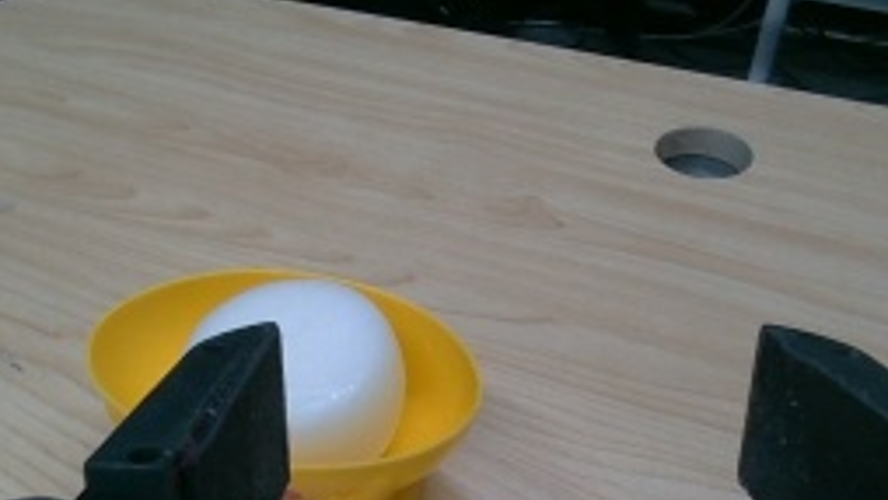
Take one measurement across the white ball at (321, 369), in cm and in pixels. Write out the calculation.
Actual size ≈ 6.3 cm
Edges: (252, 290), (386, 442)
Size in the image = √((386 − 252)² + (442 − 290)²) = 203 px
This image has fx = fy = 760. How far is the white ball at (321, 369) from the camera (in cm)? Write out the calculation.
Depth = focal length × actual size ÷ size in the image = 760 × 6.3 ÷ 203 = 23.6 cm
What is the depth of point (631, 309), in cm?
31.6
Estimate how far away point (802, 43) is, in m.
1.785
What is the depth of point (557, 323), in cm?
31.3
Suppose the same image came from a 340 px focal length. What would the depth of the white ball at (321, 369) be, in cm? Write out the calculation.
Depth = focal length × actual size ÷ size in the image = 340 × 6.3 ÷ 203 = 10.6 cm
